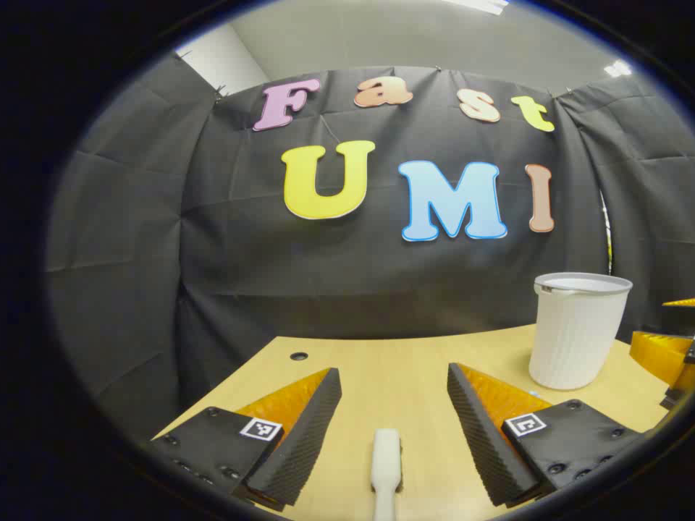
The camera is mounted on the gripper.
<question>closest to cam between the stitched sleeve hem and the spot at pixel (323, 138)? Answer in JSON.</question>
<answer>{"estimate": null}</answer>
<question>Estimate the camera's range to the wooden desktop @ (389, 361). Report lengths in inches. Answer in JSON.</question>
<answer>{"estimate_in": 23.6}</answer>
<question>I need the actual distance from the spot at pixel (510, 131) to the spot at pixel (255, 312), not the on-screen one. Report lengths in inches. Answer in JSON.</question>
<answer>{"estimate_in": 50.9}</answer>
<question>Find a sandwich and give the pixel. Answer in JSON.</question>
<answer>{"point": null}</answer>
<question>what is distance of the spot at pixel (360, 217) to the camera
Report lengths in inches. Answer in JSON.</question>
<answer>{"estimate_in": 29.3}</answer>
<question>What's the camera's distance to the white ribbed garbage bin? Report lengths in inches. Answer in JSON.</question>
<answer>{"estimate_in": 9.9}</answer>
